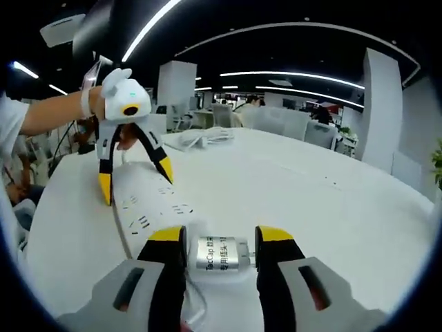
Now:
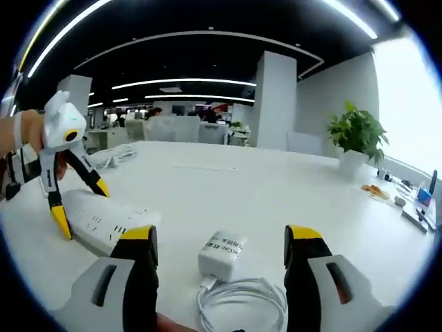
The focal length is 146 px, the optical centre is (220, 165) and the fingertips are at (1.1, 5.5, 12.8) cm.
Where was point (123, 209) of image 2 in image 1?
[159, 201]
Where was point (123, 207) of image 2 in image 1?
[161, 197]
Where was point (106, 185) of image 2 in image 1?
[171, 166]
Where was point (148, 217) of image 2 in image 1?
[181, 218]
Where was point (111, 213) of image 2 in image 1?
[146, 200]
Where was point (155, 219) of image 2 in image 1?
[188, 220]
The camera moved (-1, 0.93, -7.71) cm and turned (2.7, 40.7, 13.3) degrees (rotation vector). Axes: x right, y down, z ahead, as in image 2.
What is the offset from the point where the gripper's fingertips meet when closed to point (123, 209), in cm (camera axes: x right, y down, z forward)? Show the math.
In image 1: (159, 201)
Lens distortion: too large to triangulate
Estimated depth ≈ 15.9 cm
Right of the camera ≈ -13.2 cm
Down from the camera ≈ 6.0 cm
Offset = (right, down, depth) - fingertips = (-13.2, 6.0, 15.9) - (1.1, 5.5, 12.8) = (-14.3, 0.5, 3.1) cm
If I closed now, would that point be between the fingertips? no
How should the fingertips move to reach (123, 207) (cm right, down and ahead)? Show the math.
In image 1: (161, 197)
Lens distortion: too large to triangulate
Estimated depth ≈ 16.7 cm
Right of the camera ≈ -13.8 cm
Down from the camera ≈ 5.9 cm
Offset = (right, down, depth) - fingertips = (-13.8, 5.9, 16.7) - (1.1, 5.5, 12.8) = (-14.9, 0.4, 3.9) cm
If I closed now, would that point be between the fingertips? no
